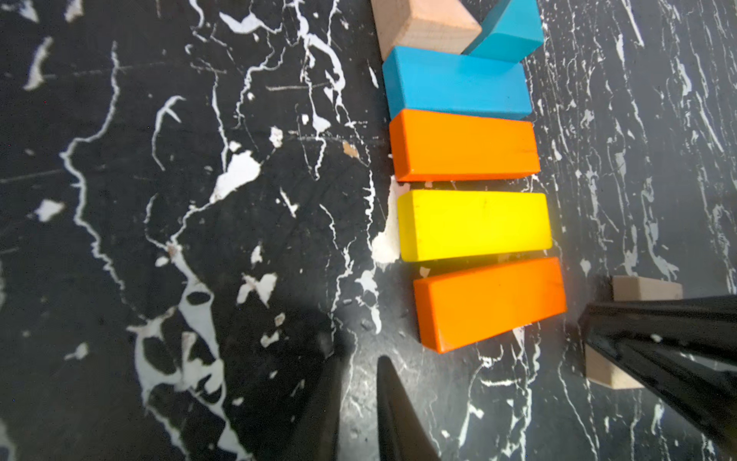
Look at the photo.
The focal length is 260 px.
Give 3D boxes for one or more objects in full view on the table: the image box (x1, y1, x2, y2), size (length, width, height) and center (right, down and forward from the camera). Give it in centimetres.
yellow block: [398, 190, 552, 262], [8.5, 2.8, 1.8], [5.4, -0.3, 13.3] cm
orange block: [390, 109, 540, 182], [8.8, 3.1, 1.5], [5.2, -3.9, 13.9] cm

